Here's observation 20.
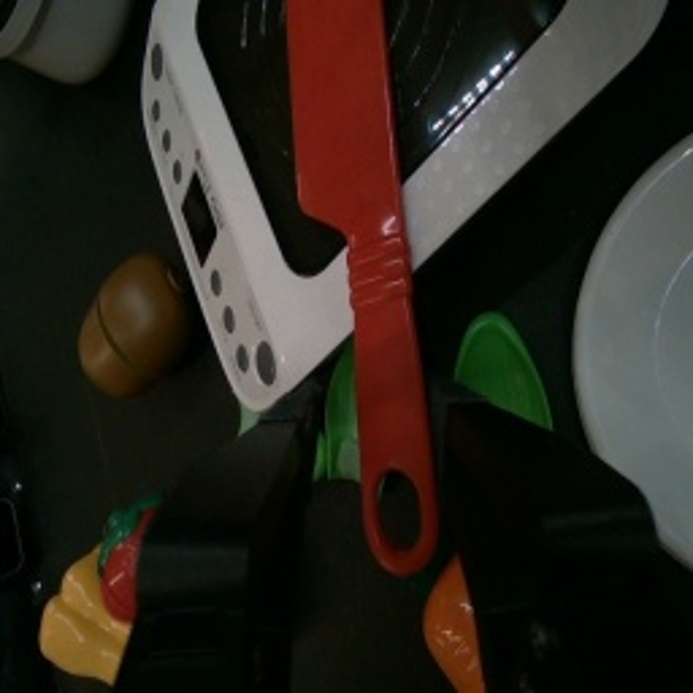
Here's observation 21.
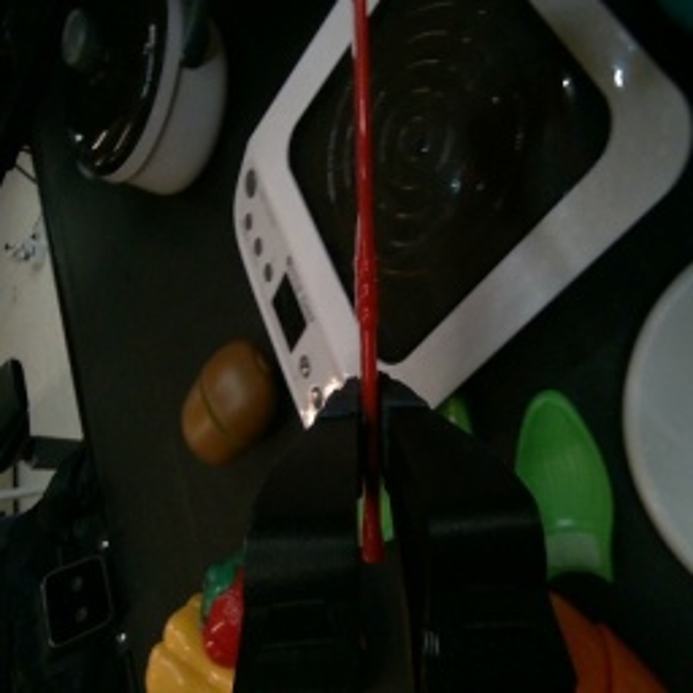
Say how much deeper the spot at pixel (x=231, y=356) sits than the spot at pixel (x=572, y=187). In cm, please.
8.7
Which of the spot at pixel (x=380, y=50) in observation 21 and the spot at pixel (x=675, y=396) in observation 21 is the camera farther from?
spot at pixel (x=380, y=50) in observation 21
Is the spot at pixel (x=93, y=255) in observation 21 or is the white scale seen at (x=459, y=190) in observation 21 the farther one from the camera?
spot at pixel (x=93, y=255) in observation 21
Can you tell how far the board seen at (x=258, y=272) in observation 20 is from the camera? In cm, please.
16.4
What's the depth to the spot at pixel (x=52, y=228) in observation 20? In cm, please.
30.3
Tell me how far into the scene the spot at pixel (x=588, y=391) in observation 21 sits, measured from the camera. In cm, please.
16.8
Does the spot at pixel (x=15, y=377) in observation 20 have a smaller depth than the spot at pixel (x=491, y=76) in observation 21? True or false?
False.
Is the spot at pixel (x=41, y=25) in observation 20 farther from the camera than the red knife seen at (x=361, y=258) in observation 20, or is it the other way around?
spot at pixel (x=41, y=25) in observation 20
